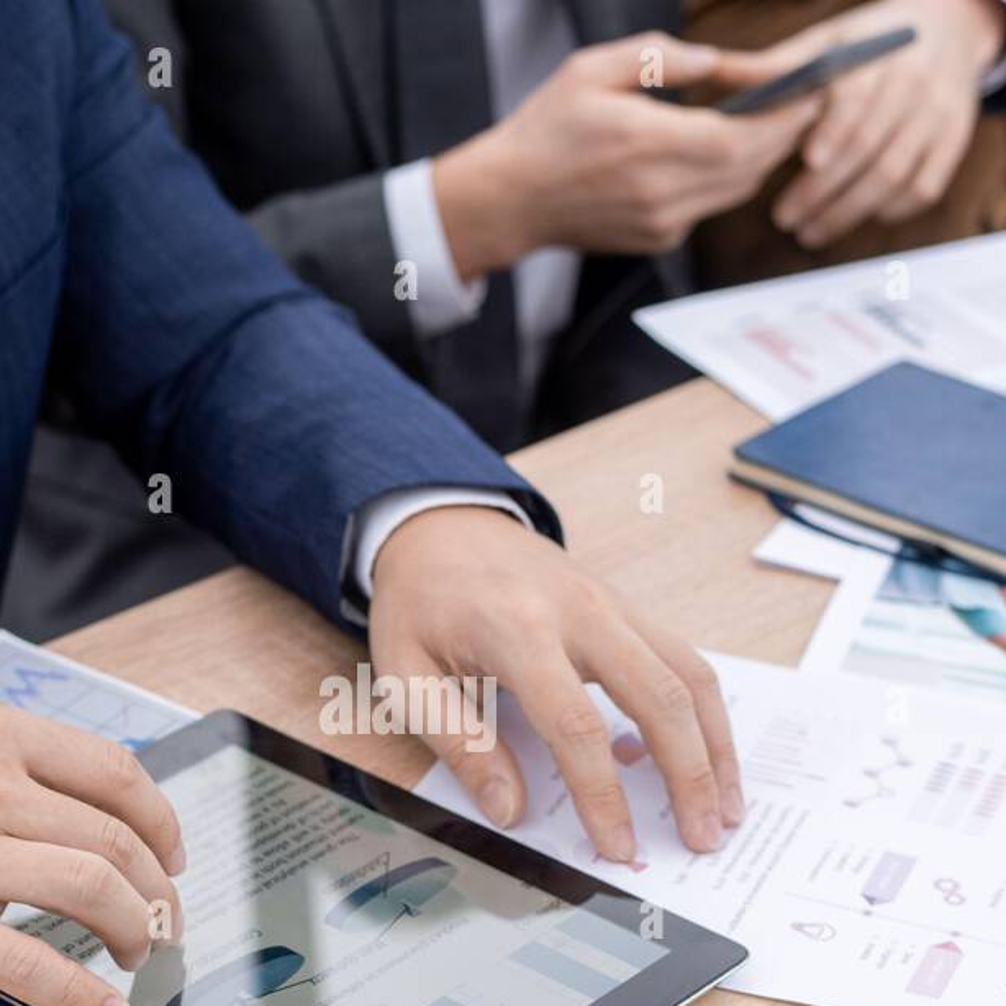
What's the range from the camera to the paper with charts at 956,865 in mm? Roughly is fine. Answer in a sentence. The camera is 1197 mm from the paper with charts at 956,865.
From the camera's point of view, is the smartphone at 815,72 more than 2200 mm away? no
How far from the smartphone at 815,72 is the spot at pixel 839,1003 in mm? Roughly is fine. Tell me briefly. Best guess: 696 mm.
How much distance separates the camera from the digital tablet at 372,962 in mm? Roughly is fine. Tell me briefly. It's 1132 mm away.
